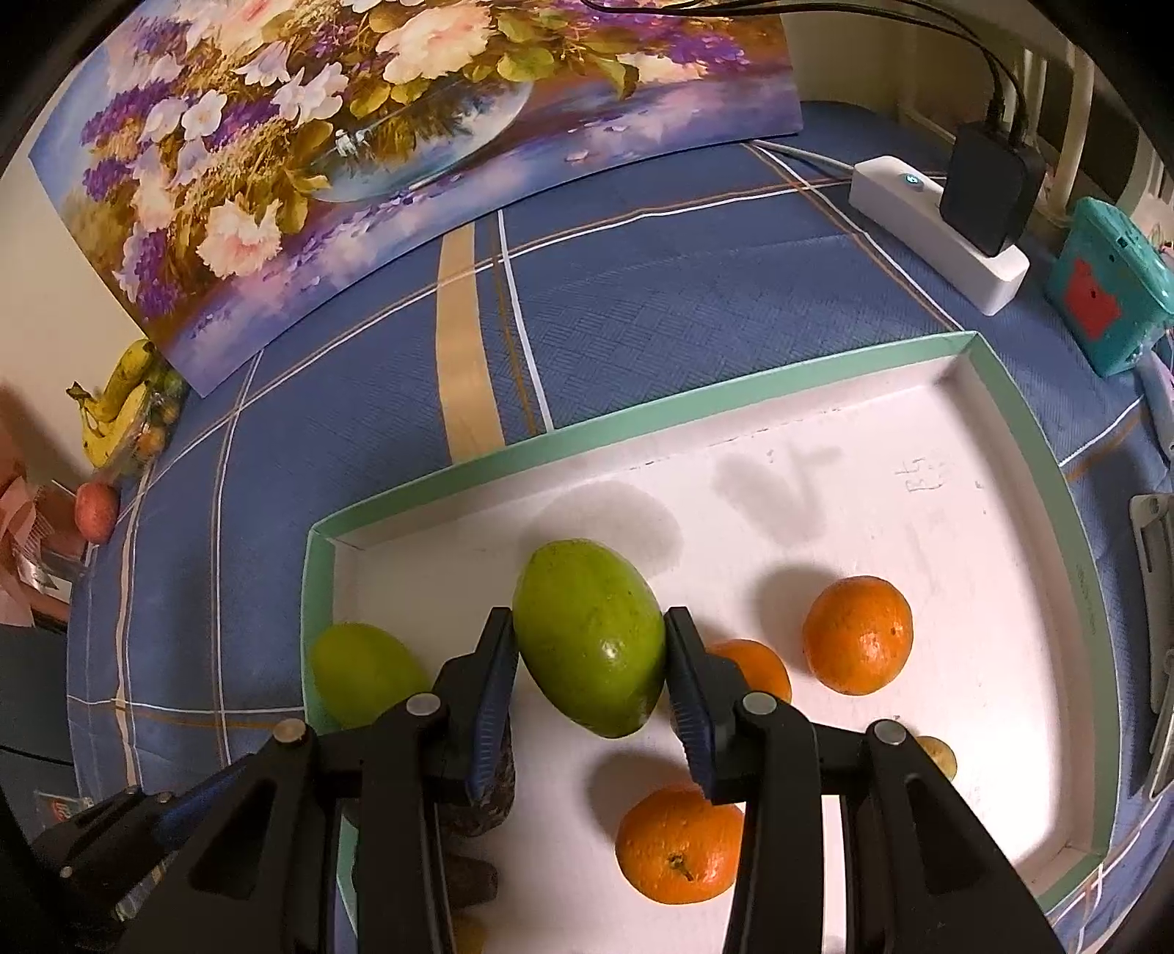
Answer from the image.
Operator: Using a heat-style depth colormap where near is light and far is dark, would the power strip at 890,190 or the green mango at 588,624 be the darker patch? Answer the green mango at 588,624 or the power strip at 890,190.
Robot: The power strip
Operator: After a quarter turn to the right, which edge would the power strip at 890,190 be closer to, the top or bottom?
Robot: Bottom
Operator: To narrow the gap between the power strip at 890,190 and the green mango at 588,624 by nudging only the green mango at 588,624, which side of the green mango at 588,624 do you touch, right or left, in the camera's view?
Robot: Left
Operator: Starting at the camera, which would the arm touch after the longer straight move, the green mango at 588,624 or the power strip at 890,190?
Robot: The power strip
